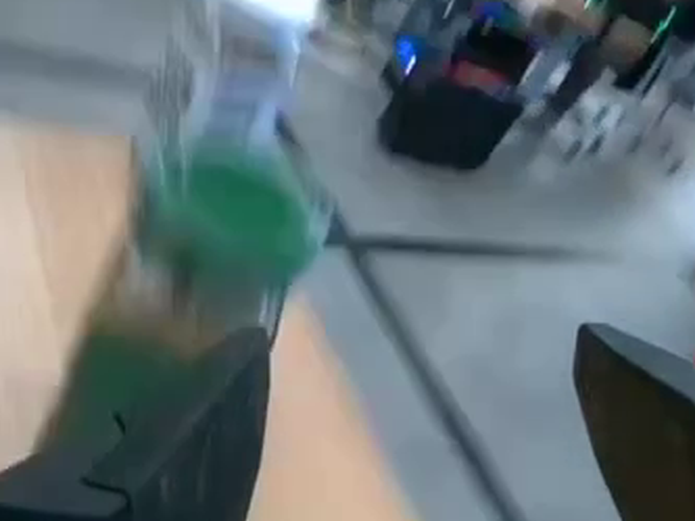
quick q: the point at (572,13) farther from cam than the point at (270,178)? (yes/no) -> yes
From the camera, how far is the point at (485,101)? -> 8.5 ft
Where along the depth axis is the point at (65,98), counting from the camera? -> 6.2 ft
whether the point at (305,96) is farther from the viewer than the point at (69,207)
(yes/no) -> yes
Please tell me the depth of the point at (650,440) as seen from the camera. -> 0.3 ft
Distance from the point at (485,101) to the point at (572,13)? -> 1.7 ft
